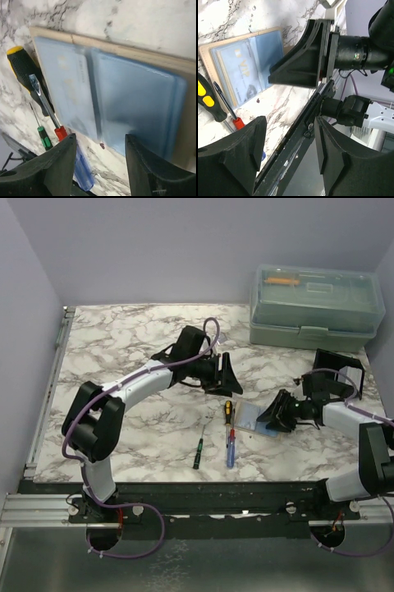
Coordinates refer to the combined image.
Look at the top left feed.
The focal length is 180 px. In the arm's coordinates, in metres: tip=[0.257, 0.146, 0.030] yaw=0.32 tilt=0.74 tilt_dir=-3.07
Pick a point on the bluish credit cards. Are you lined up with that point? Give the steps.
Bluish credit cards: pixel (134, 103)
Going straight down, the gripper lands at: (111, 129)
Gap right in the image ≈ 0.021 m
Gap up in the image ≈ 0.038 m
Image right, in the arm's axes = (cos(yaw), sin(yaw)) = (cos(0.32), sin(0.32)) = (0.949, 0.315)
Image up, in the arm's axes = (-sin(yaw), cos(yaw)) = (-0.315, 0.949)
Move = gap right * image right + gap up * image up = 0.021 * (0.949, 0.315) + 0.038 * (-0.315, 0.949) = (0.008, 0.043) m
Goal = tip + move = (0.257, 0.146) + (0.008, 0.043) = (0.265, 0.189) m
Distance to move = sqrt(0.008^2 + 0.043^2) = 0.044 m
Lined up (within 0.02 m)? 0.044 >= 0.02, so no
